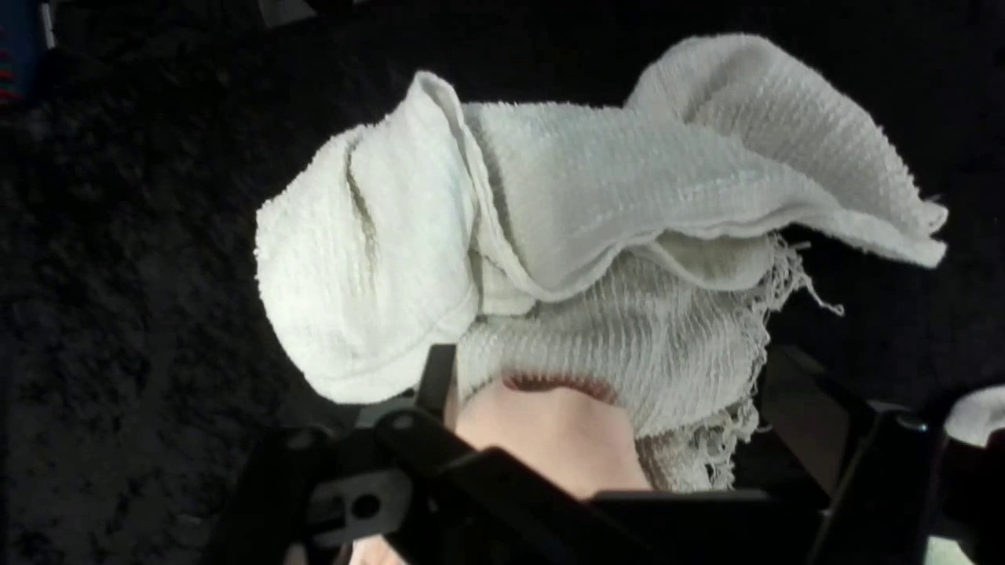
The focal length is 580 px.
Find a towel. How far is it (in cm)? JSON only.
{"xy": [546, 234], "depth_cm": 23.0}
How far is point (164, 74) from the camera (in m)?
0.300
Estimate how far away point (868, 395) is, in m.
0.260
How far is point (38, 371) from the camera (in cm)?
32.1
